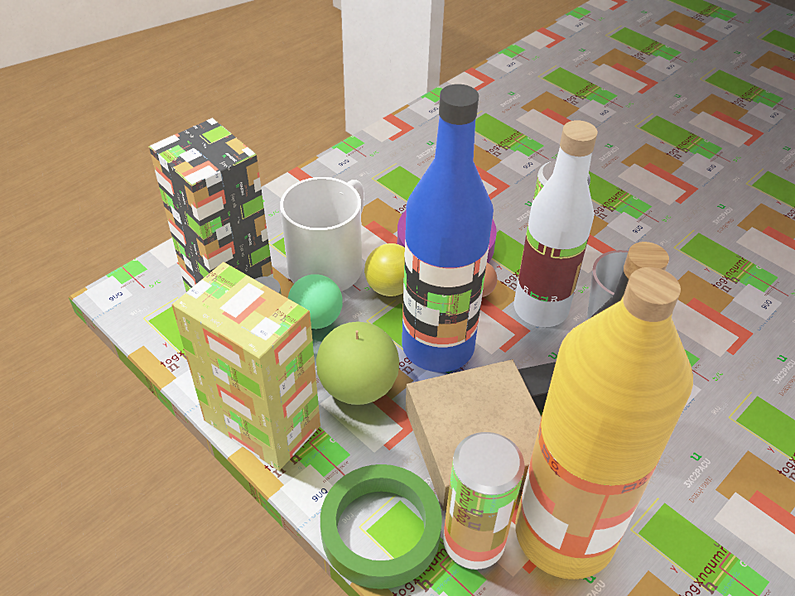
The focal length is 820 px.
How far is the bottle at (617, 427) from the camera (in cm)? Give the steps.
True span ≈ 8.3 cm
Edge pixels: (548, 394), (663, 449)
Span in pixels = √((663 - 548)² + (449 - 394)²) = 127 px
Distance from the camera = focal length × true span / span in pixels = 820 × 8.3 / 127 = 53.6 cm
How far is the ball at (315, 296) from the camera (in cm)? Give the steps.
True span ≈ 5.4 cm
Edge pixels: (302, 278), (334, 320)
Span in pixels = √((334 - 302)² + (320 - 278)²) = 53 px
Distance from the camera = focal length × true span / span in pixels = 820 × 5.4 / 53 = 83.5 cm
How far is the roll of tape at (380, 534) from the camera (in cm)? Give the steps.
True span ≈ 10.5 cm
Edge pixels: (380, 464), (380, 588)
Span in pixels = 588 - 464 = 124 px
Distance from the camera = focal length × true span / span in pixels = 820 × 10.5 / 124 = 69.4 cm
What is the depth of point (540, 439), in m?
0.603
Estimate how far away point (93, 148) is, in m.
2.525
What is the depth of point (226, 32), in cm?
299.6
